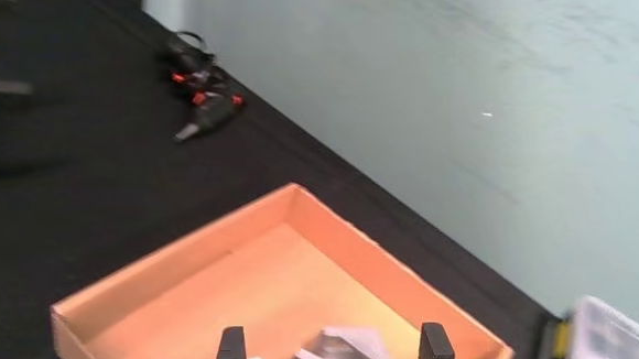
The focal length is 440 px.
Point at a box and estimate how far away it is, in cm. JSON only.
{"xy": [282, 270], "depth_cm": 33.5}
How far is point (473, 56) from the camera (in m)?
0.630
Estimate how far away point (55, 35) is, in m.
0.507
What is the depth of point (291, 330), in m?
0.295
